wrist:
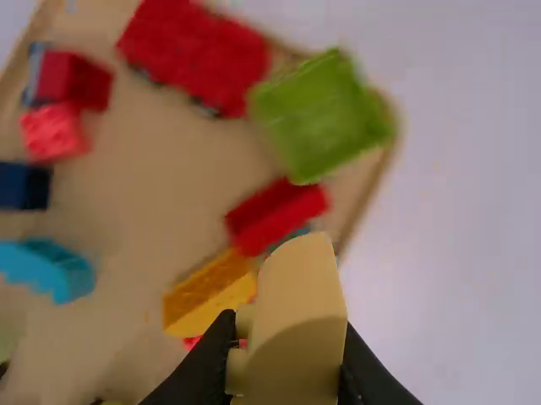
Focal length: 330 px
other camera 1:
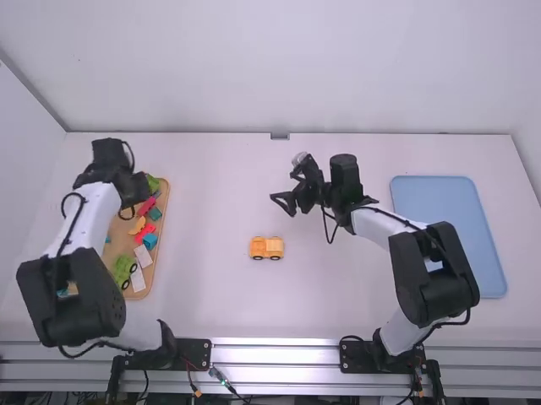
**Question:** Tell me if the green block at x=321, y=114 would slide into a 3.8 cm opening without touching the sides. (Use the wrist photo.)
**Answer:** No

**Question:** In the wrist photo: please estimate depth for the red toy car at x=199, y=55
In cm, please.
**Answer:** 20.6 cm

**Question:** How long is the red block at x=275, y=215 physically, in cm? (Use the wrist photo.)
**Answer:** 6.2 cm

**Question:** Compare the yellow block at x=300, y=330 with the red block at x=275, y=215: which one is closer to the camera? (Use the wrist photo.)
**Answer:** The yellow block

